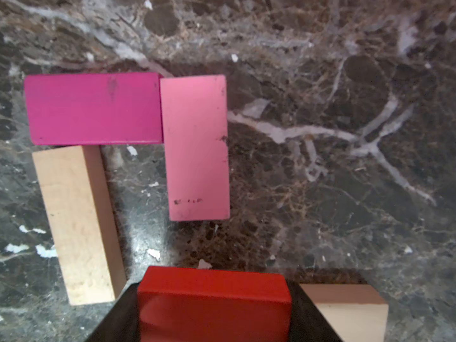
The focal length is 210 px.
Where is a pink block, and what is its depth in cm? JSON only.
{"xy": [194, 147], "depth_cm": 9.6}
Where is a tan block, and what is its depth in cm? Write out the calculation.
Position in the image: (79, 222)
Edges: (64, 147), (99, 302)
Apparent size = √((99 − 64)² + (302 − 147)²) = 159 px
Real size ≈ 7.4 cm
Depth = focal length × real size / apparent size = 210 × 7.4 / 159 = 9.8 cm
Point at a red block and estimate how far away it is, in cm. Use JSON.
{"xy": [213, 308], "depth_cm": 8.0}
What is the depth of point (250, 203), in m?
0.114
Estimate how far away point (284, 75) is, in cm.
10.4
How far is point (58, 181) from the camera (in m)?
0.100
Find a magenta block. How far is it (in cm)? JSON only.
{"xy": [92, 109], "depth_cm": 9.4}
